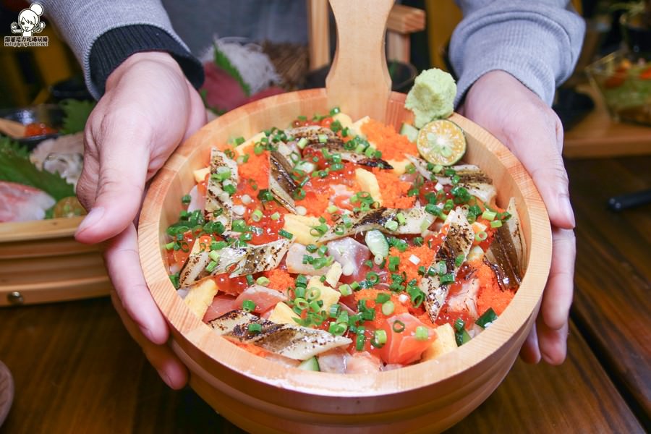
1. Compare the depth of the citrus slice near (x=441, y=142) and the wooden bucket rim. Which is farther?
citrus slice
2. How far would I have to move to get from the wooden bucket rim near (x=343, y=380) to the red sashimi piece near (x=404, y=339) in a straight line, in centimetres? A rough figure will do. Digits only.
5
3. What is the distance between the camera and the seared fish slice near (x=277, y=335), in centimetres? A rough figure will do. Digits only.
37
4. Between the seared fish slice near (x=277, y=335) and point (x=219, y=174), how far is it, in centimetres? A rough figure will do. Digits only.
13
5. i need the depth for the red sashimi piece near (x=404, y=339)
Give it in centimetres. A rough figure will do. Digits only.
36
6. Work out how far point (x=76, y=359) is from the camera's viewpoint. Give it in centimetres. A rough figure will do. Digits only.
48
